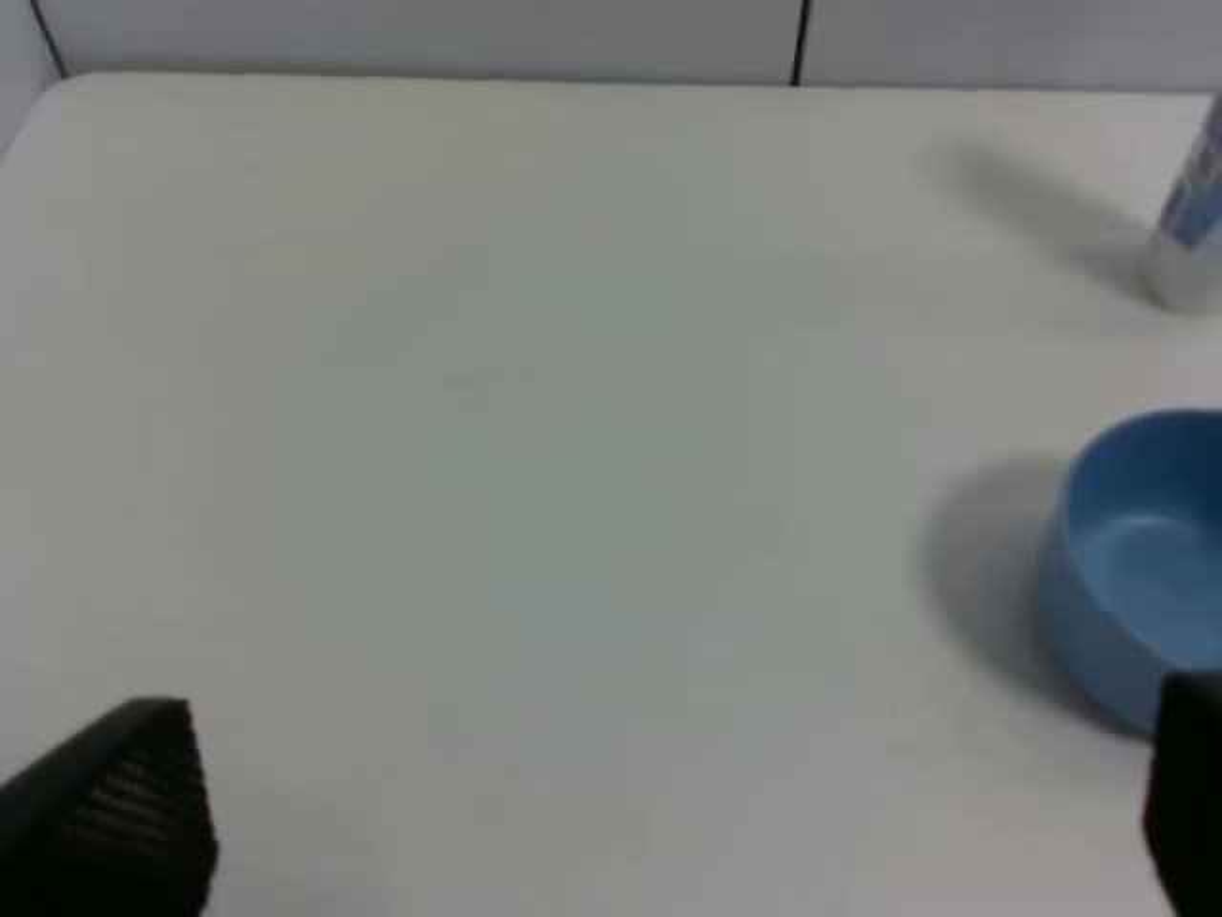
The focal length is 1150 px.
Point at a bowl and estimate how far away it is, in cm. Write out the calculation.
Position in the image: (1131, 577)
Endpoints: (1130, 419), (1130, 726)
Size in the image = 726 − 419 = 307 px
Physical size ≈ 10.9 cm
Distance from the camera = focal length × physical size / size in the image = 1150 × 10.9 / 307 = 40.8 cm
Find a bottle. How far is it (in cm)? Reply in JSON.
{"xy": [1186, 249], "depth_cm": 51.3}
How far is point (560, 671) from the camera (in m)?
0.404
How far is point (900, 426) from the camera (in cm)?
48.4
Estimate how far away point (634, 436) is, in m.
0.476
